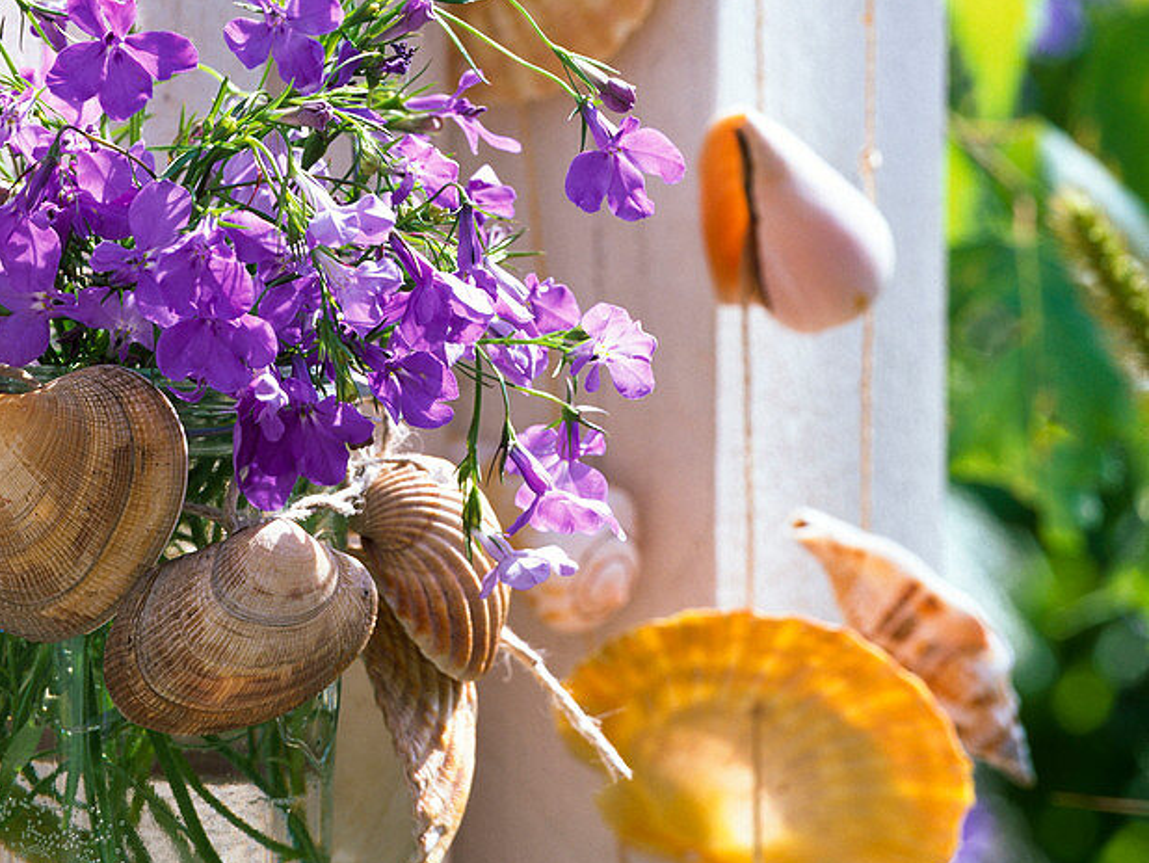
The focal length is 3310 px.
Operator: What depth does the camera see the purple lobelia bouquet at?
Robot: Approximately 48.6 centimetres.
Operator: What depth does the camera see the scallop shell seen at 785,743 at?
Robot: Approximately 64.4 centimetres.
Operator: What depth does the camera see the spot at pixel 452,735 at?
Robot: Approximately 54.8 centimetres.
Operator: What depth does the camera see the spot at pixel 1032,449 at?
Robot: Approximately 87.1 centimetres.
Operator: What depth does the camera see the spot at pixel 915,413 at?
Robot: Approximately 74.9 centimetres.
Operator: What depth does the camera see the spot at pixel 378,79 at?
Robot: Approximately 51.6 centimetres.
